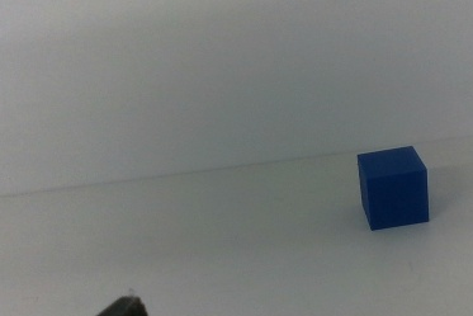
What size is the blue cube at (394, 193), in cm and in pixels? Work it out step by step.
True size ≈ 6.6 cm
Edges: (388, 150), (400, 225)
Size in the image = √((400 − 388)² + (225 − 150)²) = 76 px
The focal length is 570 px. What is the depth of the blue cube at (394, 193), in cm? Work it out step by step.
Depth = focal length × true size ÷ size in the image = 570 × 6.6 ÷ 76 = 49.5 cm
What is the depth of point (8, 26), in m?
0.593
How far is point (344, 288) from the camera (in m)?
0.432
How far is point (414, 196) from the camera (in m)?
0.476
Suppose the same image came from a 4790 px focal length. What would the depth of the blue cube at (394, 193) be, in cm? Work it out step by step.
Depth = focal length × true size ÷ size in the image = 4790 × 6.6 ÷ 76 = 416.0 cm
